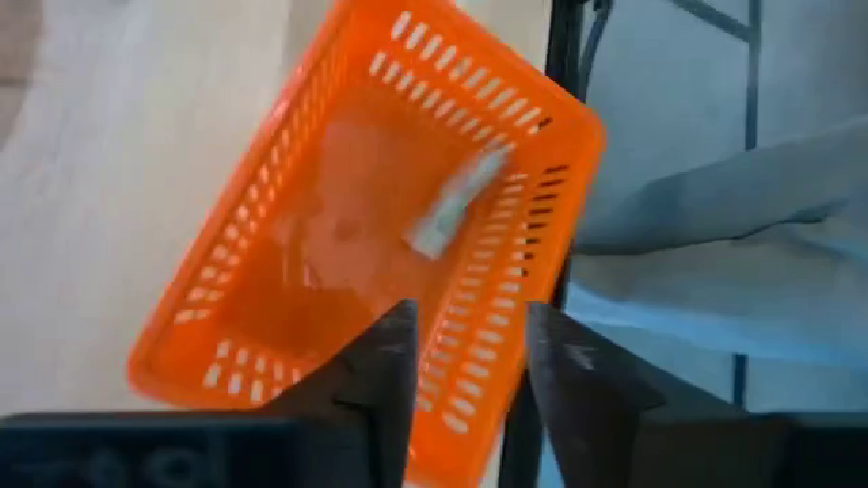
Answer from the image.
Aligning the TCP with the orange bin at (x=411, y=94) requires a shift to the left.
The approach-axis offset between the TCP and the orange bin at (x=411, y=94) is 4.3in.
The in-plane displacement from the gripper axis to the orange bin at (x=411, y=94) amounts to 0.9in left and 2.1in up.
